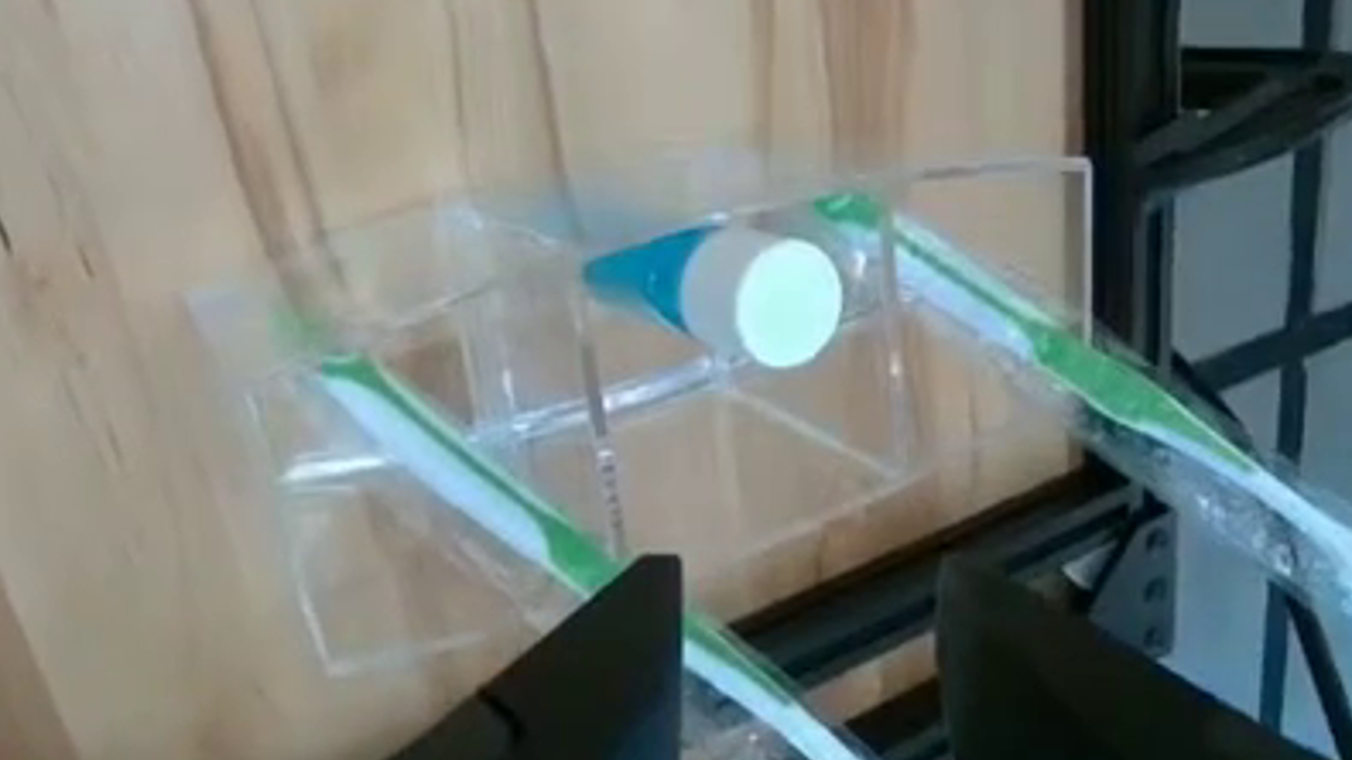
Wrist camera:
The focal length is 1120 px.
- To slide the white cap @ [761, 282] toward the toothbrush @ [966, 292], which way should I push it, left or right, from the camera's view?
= right
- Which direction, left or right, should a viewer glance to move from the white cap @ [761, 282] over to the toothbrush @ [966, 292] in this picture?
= right
